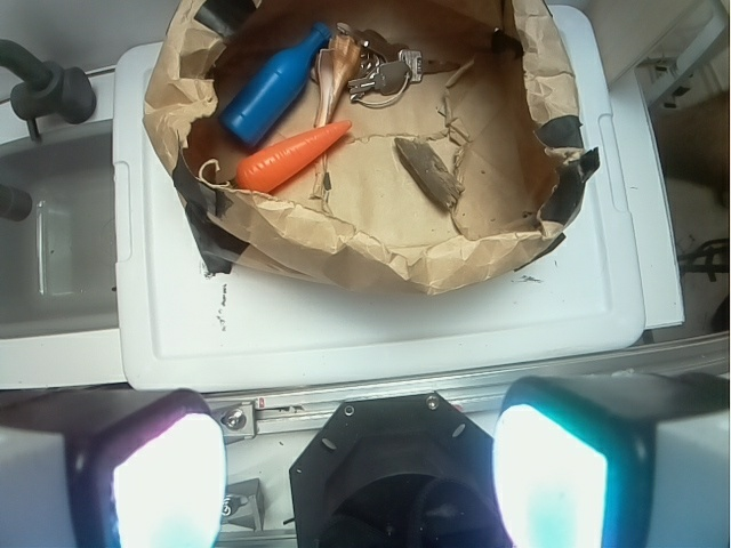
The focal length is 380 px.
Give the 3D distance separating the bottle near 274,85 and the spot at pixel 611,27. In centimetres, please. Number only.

27.0

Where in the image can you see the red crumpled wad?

no red crumpled wad in this image

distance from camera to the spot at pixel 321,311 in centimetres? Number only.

29.6

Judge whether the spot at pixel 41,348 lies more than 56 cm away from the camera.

no

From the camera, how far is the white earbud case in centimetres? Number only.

white earbud case not found

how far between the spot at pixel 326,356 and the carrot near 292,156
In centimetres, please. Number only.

15.6

